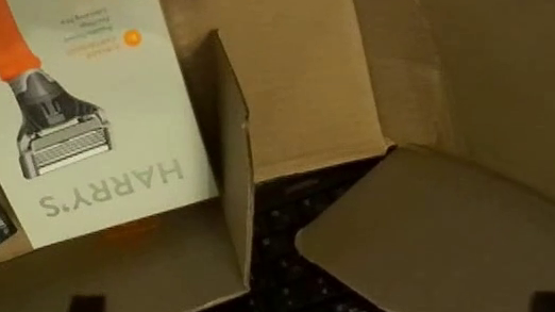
What distance is the surface at (356, 223) from the camera at in centimetres?
Answer:
43.4 centimetres
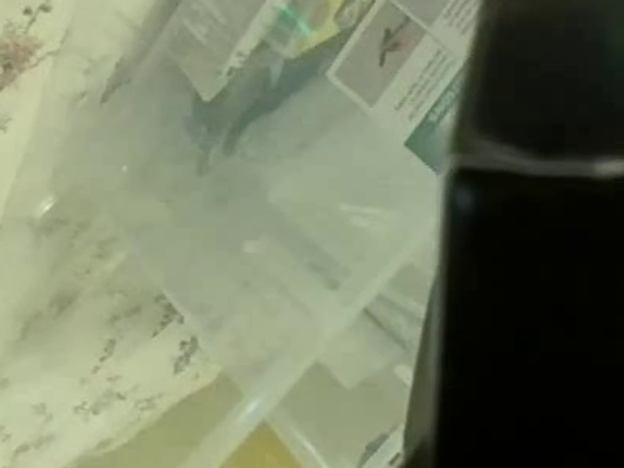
What distance is the surface at (620, 172) from the camera at in centimetres?
Answer:
9.6 centimetres
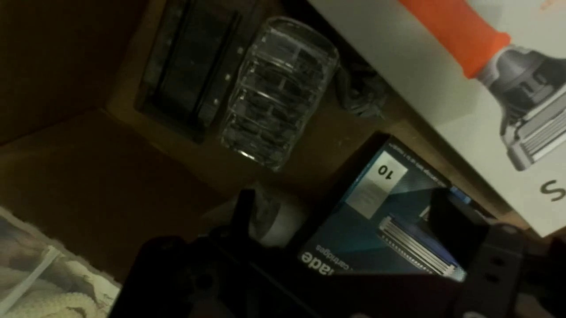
What distance is the surface at (412, 105) from the camera at in centimetres?
Answer:
15.9 centimetres
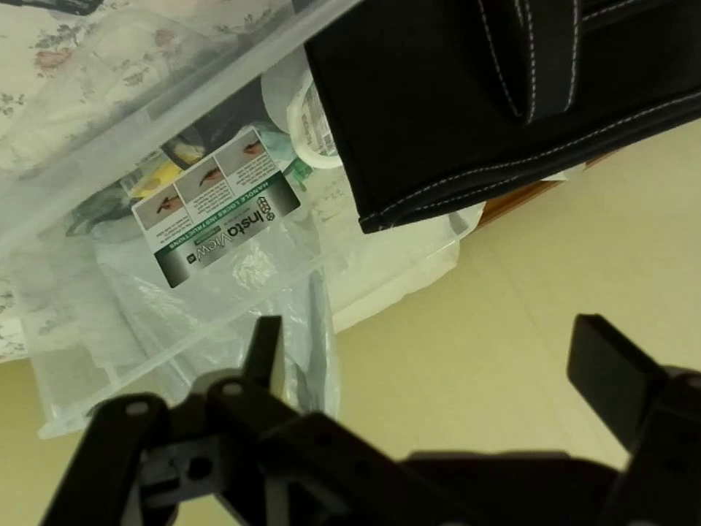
What distance is the surface at (118, 462) from the camera at in centimetres?
Answer:
8.9 centimetres
